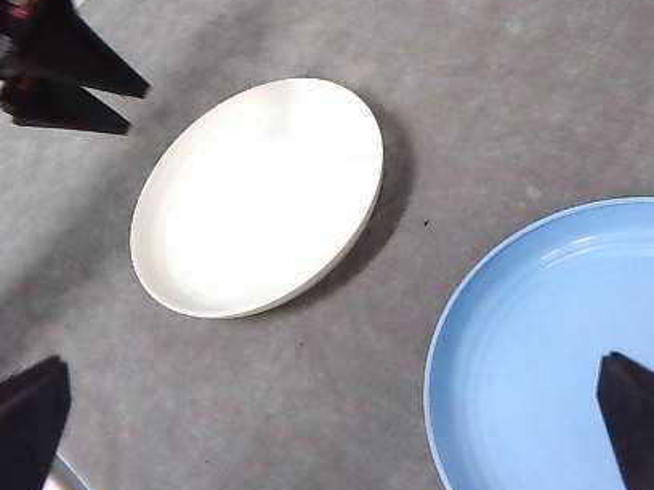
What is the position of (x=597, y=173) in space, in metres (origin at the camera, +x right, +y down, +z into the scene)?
(0.159, -0.042, 0.422)

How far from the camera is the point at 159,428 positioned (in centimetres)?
46.5

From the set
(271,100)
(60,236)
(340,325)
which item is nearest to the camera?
(340,325)

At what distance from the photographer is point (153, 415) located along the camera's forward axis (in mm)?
473

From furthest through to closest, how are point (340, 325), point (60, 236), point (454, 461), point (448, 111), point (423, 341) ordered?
point (60, 236) → point (448, 111) → point (340, 325) → point (423, 341) → point (454, 461)

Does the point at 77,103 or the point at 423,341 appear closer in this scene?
the point at 423,341

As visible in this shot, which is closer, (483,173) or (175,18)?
(483,173)

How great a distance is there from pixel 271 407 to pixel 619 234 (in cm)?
22.1

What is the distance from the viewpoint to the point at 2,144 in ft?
2.354

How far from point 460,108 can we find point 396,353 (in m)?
0.180

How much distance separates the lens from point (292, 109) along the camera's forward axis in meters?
0.544

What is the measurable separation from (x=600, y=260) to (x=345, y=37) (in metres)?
0.298

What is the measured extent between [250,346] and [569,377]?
0.198 meters

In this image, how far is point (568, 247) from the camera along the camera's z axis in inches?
15.44

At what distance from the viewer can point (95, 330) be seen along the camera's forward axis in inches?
21.09

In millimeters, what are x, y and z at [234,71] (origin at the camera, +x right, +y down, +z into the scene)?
(-81, -152, 625)

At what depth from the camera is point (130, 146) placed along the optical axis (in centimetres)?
63.1

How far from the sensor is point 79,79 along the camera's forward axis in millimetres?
435

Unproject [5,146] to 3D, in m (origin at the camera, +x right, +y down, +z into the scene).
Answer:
(-0.316, -0.097, 0.713)

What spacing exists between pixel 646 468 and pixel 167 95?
597mm

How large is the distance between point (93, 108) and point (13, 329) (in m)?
0.203

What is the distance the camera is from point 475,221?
1.446ft

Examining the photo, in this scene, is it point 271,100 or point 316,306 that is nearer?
point 316,306
